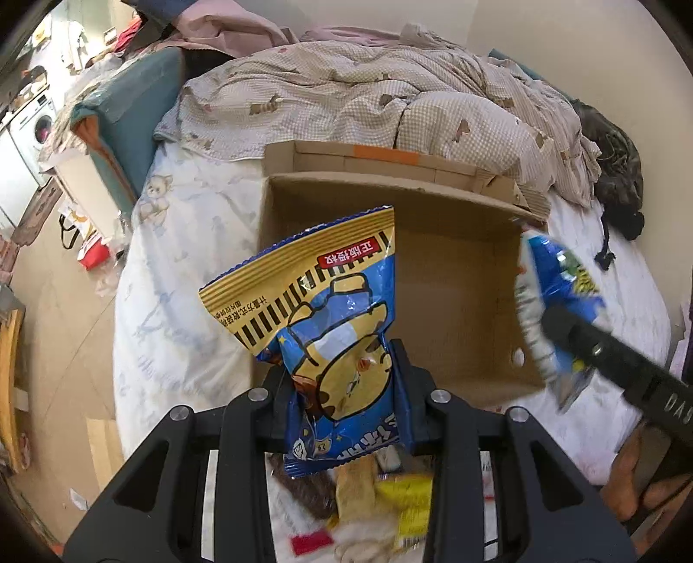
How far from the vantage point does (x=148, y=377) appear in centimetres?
23.3

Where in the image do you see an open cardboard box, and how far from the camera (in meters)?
(455,277), 0.307 meters

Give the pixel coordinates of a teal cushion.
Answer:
(129,108)

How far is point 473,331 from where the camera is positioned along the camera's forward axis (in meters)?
0.300

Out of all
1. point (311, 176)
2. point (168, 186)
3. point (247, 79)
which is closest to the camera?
point (311, 176)

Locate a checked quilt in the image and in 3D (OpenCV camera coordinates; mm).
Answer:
[390,100], at (82, -347, 434)

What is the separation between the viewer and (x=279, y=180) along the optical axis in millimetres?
193

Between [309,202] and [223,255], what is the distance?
167 mm

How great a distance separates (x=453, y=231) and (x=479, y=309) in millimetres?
104

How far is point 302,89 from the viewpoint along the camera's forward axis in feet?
1.528

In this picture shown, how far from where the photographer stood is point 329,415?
84 mm

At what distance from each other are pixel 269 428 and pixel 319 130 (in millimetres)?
530

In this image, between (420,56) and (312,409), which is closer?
(312,409)

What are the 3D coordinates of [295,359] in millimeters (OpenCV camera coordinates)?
(-17, 26, 81)

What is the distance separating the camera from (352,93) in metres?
0.476

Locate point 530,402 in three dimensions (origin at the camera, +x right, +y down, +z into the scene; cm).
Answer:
(23.9, 16.4, 26.1)

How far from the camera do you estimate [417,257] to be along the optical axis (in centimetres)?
30.3

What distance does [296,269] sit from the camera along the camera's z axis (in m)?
0.091

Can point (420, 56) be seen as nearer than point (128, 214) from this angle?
No

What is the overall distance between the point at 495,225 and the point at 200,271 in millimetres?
363
